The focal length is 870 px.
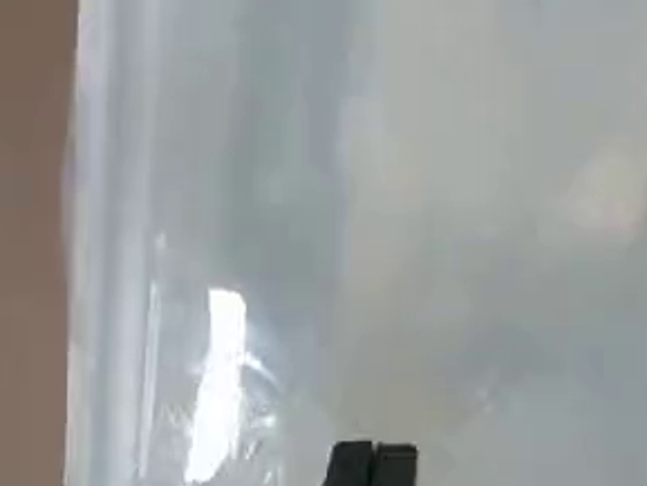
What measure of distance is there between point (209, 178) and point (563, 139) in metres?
0.11

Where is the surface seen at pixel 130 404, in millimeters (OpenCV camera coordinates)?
(-65, 55, 313)

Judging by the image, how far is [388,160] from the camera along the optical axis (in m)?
0.27

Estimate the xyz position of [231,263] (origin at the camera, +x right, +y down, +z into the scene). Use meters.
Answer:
(-0.029, 0.006, 0.289)

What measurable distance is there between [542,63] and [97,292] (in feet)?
0.53

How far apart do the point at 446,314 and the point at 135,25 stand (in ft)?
0.44

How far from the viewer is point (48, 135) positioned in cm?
29.8

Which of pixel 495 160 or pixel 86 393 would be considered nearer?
pixel 495 160

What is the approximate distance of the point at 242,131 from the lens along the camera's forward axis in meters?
0.27

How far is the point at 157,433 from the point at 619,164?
0.18 m

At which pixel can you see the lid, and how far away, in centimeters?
(560,131), 25.4 centimeters

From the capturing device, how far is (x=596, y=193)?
26.3 cm

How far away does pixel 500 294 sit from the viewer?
282mm

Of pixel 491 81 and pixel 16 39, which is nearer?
pixel 491 81

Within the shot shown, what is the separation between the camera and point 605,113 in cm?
25.0

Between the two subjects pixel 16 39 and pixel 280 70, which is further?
pixel 16 39

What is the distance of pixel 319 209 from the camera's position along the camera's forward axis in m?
0.28

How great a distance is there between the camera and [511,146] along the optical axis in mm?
258
